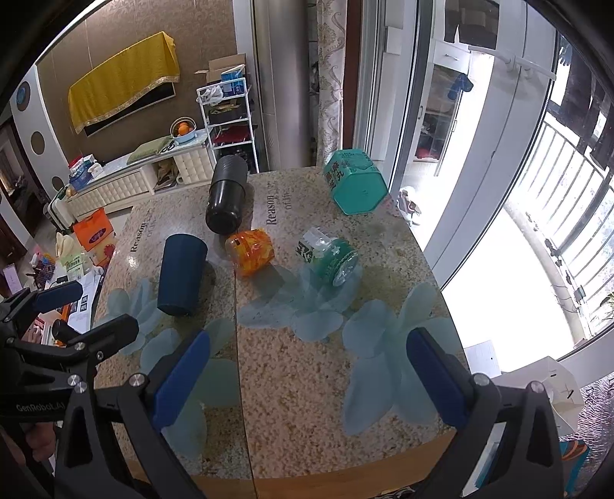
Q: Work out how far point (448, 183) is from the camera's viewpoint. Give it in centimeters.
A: 171.9 cm
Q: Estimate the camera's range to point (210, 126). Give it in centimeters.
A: 132.6 cm
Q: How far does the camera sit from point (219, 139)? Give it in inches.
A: 59.1 in
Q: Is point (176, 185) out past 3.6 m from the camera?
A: No
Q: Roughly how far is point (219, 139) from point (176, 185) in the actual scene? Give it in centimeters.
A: 52.8 cm
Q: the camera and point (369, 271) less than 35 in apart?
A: Yes
